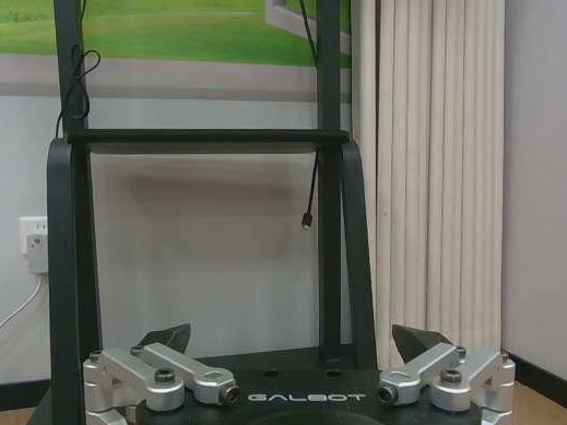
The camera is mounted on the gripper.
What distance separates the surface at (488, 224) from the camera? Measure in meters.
~1.063 m.
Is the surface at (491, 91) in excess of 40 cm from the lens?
Yes.
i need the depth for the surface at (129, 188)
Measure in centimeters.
~96.4 cm.
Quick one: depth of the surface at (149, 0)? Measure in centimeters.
~94.8 cm.
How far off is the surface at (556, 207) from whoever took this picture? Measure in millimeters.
~933 mm.
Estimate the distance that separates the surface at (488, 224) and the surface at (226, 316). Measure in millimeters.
~687 mm.
